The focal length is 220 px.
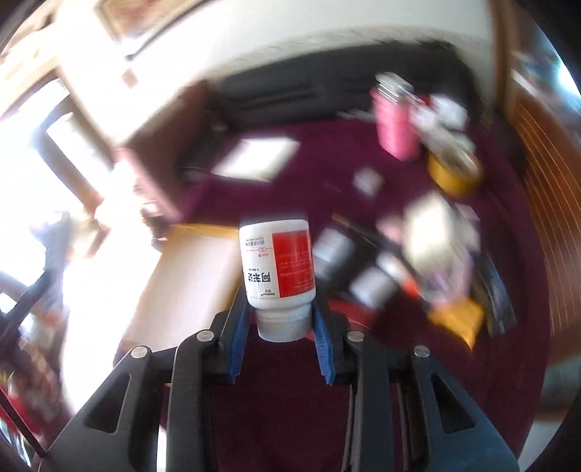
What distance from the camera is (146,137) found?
3.652 feet

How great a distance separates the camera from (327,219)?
0.418 meters

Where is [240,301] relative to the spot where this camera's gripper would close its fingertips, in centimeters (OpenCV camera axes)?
(-2.0, -0.7, -2.6)

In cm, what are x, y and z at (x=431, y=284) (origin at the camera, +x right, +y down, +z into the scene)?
(20.5, 6.1, 24.9)

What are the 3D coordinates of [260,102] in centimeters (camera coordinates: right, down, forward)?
(-13.2, -94.0, 133.4)

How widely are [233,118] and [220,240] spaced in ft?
4.437

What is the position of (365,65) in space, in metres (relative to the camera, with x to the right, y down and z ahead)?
(0.498, -1.008, 0.937)

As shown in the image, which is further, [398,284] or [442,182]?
[442,182]

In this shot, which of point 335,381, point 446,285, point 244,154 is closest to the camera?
point 335,381

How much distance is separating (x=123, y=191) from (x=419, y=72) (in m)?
2.704

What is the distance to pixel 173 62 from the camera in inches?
52.52

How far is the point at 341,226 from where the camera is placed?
397 millimetres

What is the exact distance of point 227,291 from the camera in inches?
15.50

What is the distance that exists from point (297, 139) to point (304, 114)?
2.751 ft

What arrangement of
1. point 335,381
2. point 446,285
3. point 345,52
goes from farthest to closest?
point 345,52 > point 446,285 > point 335,381

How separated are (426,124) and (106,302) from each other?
8.486 feet

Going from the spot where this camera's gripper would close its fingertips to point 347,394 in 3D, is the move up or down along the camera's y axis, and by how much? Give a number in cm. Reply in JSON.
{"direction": "down", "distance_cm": 17.6}

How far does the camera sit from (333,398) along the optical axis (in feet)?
0.799

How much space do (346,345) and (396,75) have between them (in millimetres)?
1440

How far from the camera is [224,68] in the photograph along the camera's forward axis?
1369 millimetres

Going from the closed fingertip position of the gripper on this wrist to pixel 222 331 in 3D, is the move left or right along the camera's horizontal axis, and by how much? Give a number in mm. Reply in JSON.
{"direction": "left", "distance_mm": 25}

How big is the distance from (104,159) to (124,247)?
144.1 centimetres

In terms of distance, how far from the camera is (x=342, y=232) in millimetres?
389

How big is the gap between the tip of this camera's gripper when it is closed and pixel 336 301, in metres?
0.222

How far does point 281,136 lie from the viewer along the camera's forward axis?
649mm

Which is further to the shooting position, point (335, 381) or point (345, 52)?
point (345, 52)

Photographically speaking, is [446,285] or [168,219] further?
[168,219]
